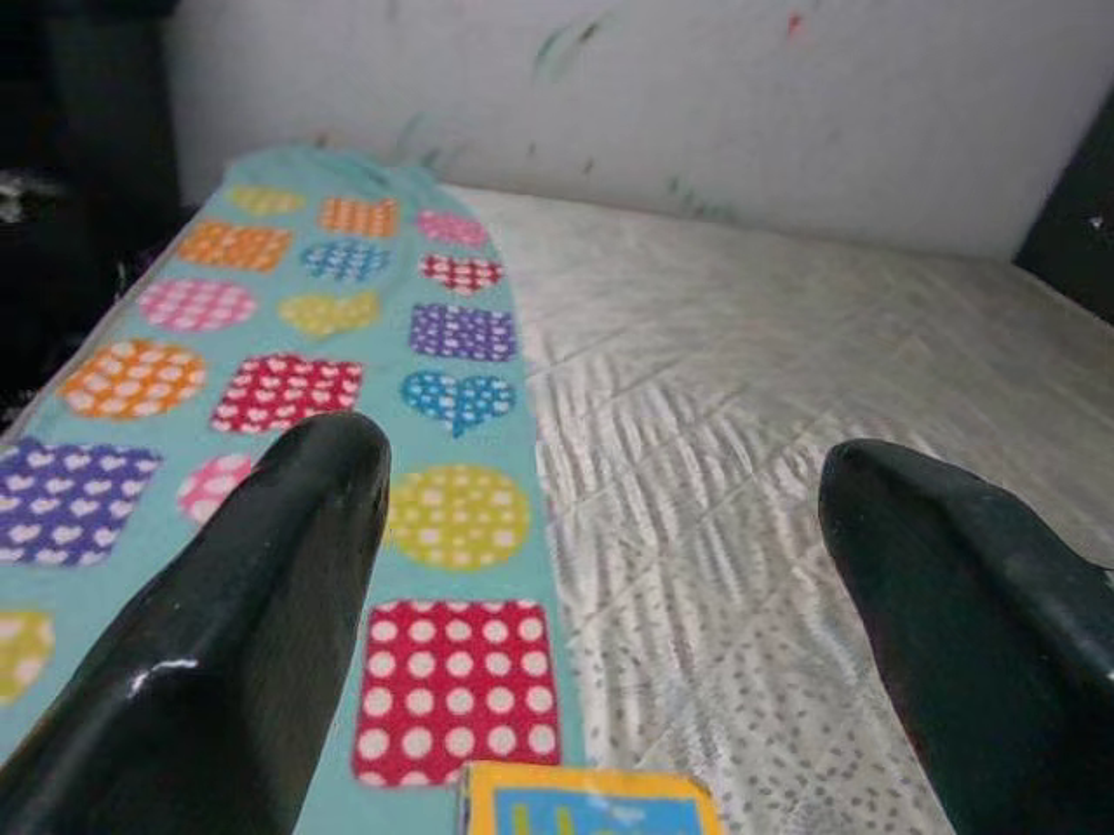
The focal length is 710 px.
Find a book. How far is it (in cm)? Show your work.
Location: (585, 804)
Edge pixels: (465, 798), (712, 798)
Apparent span = 712 − 465 = 247 px
Actual span ≈ 15.7 cm
Distance = focal length × actual span ÷ apparent span = 710 × 15.7 ÷ 247 = 45.1 cm
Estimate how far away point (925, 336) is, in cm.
116.1
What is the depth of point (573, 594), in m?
0.570
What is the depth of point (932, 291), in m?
1.347
